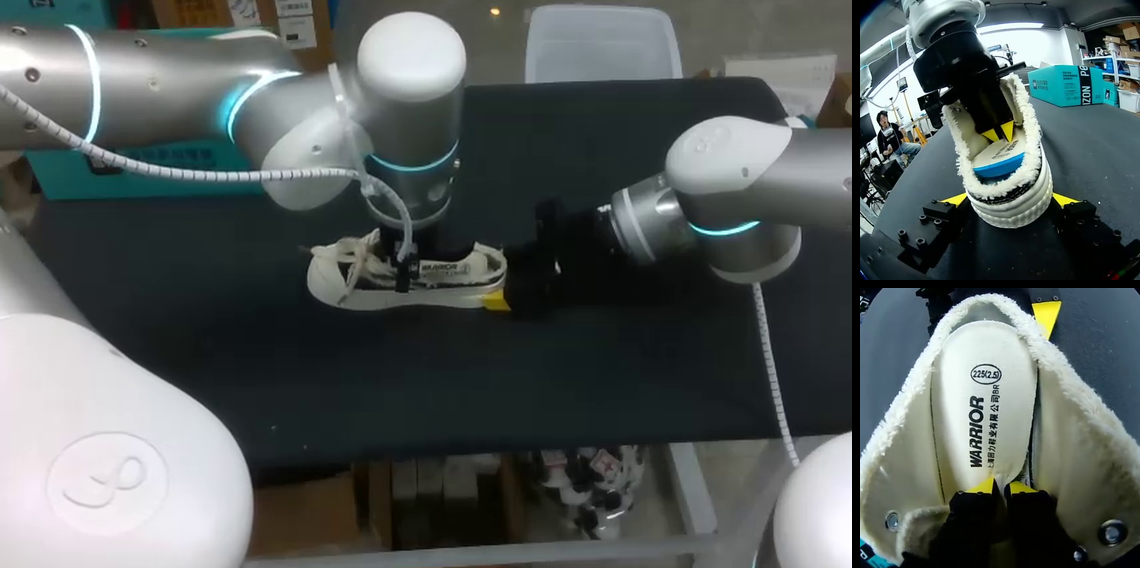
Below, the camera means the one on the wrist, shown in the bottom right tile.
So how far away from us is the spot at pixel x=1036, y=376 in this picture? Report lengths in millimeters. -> 77 millimeters
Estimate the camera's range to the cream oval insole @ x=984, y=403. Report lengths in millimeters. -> 84 millimeters
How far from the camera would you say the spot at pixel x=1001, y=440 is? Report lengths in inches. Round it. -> 4 inches
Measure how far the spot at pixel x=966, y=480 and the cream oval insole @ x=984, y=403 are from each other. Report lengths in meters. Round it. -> 0.06 meters
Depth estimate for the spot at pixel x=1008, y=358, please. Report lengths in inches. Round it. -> 3 inches
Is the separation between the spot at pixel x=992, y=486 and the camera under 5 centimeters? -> Nope
